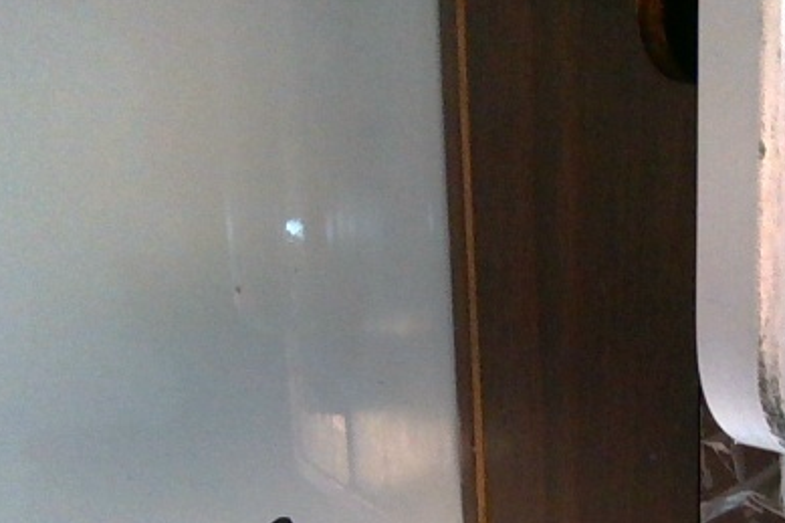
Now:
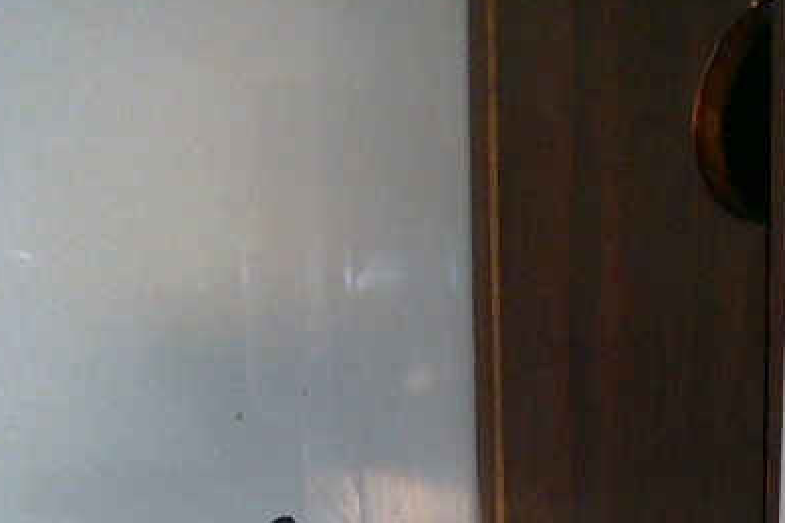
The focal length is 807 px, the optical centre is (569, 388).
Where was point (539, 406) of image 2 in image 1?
[509, 280]
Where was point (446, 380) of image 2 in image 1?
[424, 266]
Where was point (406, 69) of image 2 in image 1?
out of view
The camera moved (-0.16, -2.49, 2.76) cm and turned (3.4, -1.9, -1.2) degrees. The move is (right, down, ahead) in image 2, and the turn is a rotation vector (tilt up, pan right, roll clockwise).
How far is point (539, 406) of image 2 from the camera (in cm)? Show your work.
Same point in image 1: (509, 280)
Lens distortion: small
Without the rotation = (509, 280) rotated by (-3.4, 1.9, 1.2) degrees = (538, 328)
Disparity in y = 328 - 406 = -78 px
Pixels from centre = 328 - 388 = -60 px
Depth = (focal length * move down - pixels from centre * move ahead) / disparity = (807 * (-2.49) - (-60) * 2.76) / (-78) = (-2009.43 - (-165.6)) / (-78) = -1843.83 / (-78) = 23.6 cm
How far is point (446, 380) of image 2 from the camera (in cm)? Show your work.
Same point in image 1: (424, 266)
Lens distortion: small
Without the rotation = (424, 266) rotated by (-3.4, 1.9, 1.2) degrees = (454, 312)
Disparity in y = 312 - 380 = -68 px
Pixels from centre = 312 - 388 = -76 px
Depth = (focal length * move down - pixels from centre * move ahead) / disparity = (807 * (-2.49) - (-76) * 2.76) / (-68) = (-2009.43 - (-209.76)) / (-68) = -1799.67 / (-68) = 26.5 cm
